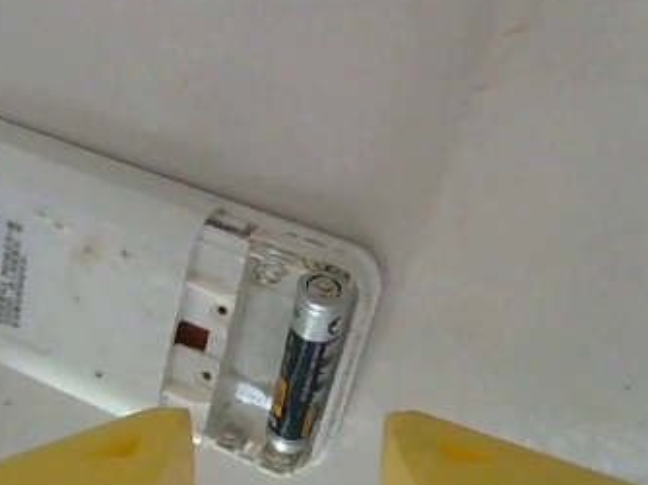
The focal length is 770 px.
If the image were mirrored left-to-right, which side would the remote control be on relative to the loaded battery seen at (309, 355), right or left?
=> Right.
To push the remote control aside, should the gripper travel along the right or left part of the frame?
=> Left.
